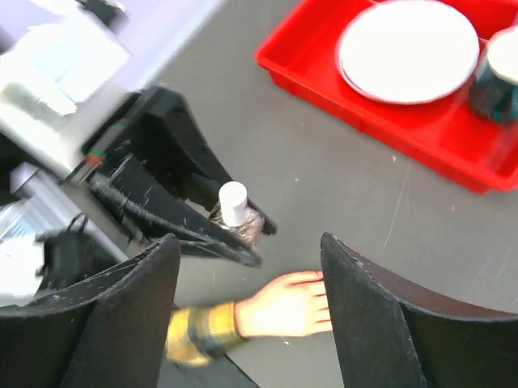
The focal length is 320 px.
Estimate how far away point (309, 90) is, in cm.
50.7
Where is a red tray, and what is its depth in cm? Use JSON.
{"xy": [323, 77], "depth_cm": 59.3}
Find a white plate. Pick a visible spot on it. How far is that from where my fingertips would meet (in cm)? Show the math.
Where the fingertips would meet: at (251, 239), depth ≈ 14.9 cm
White plate: at (409, 48), depth ≈ 54.1 cm
Forward = object depth − fingertip depth = 54.1 − 14.9 = 39.2 cm
Right of the fingertips ≈ 26.4 cm
Down from the fingertips ≈ -27.6 cm
Straight-line distance = √(forward² + right² + down²) = √(39.2² + 26.4² + (-27.6)²) = 54.7 cm
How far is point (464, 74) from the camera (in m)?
0.481
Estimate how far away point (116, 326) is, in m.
0.078
